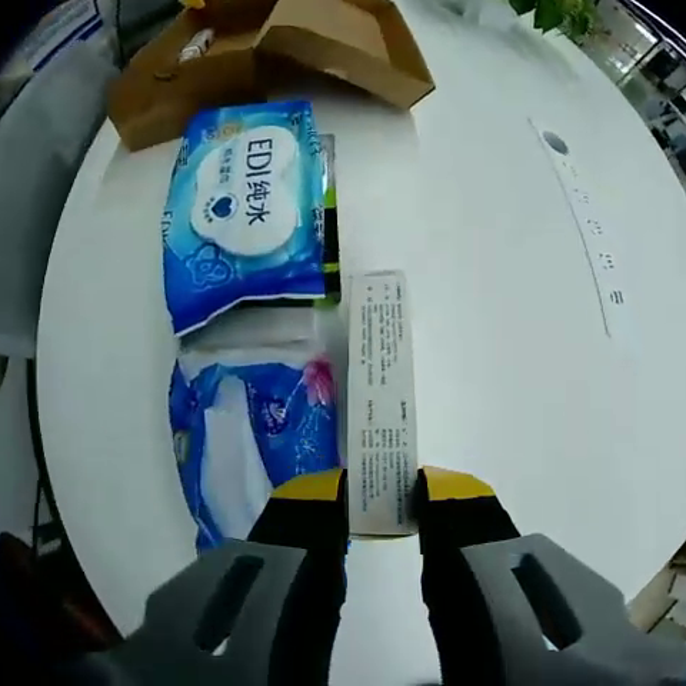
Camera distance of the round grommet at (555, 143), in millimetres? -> About 282 millimetres.
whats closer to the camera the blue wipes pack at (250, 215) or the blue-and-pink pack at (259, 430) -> The blue-and-pink pack, it seems.
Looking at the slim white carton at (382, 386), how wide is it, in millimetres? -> Best guess: 27 millimetres.
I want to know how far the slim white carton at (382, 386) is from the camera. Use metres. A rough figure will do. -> Around 0.12 metres.
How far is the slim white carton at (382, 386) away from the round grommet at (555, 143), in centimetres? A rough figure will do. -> Just about 39 centimetres.
